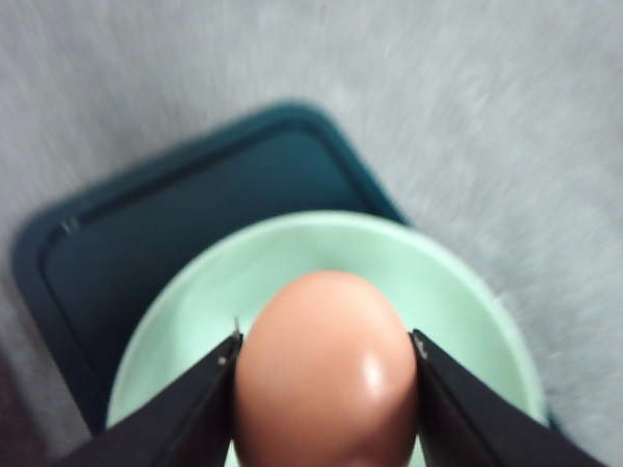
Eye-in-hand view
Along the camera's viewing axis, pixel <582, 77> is 11.5 inches out.
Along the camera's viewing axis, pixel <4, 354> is 7.8 inches out.
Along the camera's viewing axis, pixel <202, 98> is 10.0 inches out.
